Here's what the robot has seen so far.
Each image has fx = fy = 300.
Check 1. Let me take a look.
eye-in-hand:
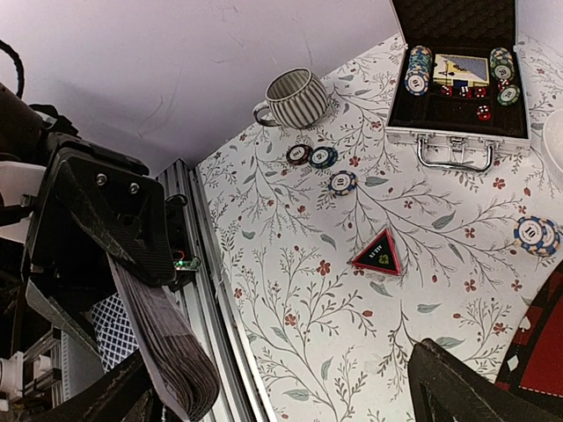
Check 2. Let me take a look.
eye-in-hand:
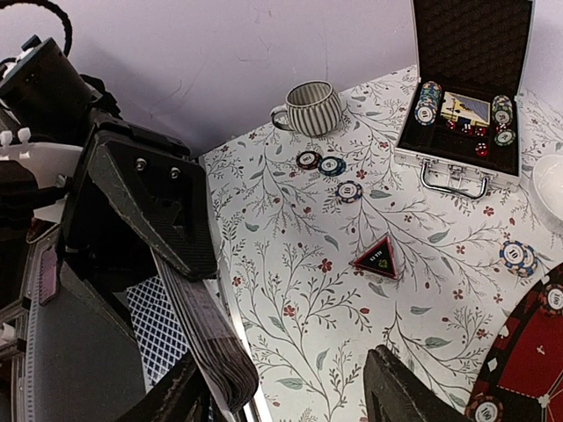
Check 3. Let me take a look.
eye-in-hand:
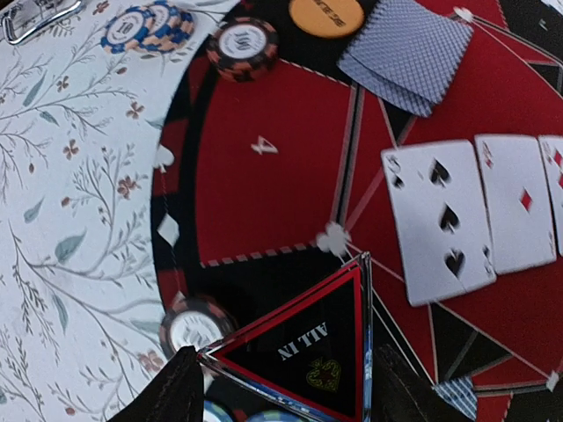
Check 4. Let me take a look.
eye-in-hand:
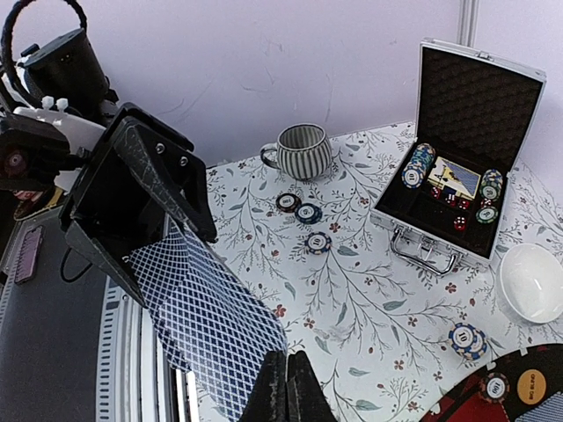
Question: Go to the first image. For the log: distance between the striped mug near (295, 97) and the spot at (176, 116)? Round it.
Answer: 28 centimetres

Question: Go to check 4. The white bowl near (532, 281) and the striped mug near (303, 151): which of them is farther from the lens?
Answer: The striped mug

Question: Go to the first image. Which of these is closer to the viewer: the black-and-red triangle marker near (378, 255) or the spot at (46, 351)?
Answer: The black-and-red triangle marker near (378, 255)

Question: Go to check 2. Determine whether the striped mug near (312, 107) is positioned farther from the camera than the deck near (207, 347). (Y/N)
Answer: Y

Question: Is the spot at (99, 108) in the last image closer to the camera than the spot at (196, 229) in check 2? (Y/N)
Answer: N

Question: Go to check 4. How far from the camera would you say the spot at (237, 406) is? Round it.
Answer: 10 centimetres

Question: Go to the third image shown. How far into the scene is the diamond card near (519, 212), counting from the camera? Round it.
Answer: 15 centimetres

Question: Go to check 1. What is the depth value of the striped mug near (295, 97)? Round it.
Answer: 44 centimetres

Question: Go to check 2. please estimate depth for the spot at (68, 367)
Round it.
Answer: 40 centimetres

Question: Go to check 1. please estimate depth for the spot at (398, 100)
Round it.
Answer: 41 centimetres

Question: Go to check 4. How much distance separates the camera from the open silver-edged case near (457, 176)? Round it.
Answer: 47 centimetres

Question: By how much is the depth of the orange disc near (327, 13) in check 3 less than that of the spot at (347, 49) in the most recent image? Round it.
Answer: 39 centimetres

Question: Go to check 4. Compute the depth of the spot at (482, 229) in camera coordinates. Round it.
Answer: 41 centimetres

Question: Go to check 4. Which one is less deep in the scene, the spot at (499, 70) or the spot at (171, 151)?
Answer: The spot at (171, 151)

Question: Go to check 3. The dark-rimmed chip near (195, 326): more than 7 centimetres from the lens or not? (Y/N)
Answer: Y

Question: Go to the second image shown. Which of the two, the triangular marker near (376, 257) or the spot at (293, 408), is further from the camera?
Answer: The triangular marker near (376, 257)

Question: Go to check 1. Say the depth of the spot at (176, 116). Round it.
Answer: 59 centimetres

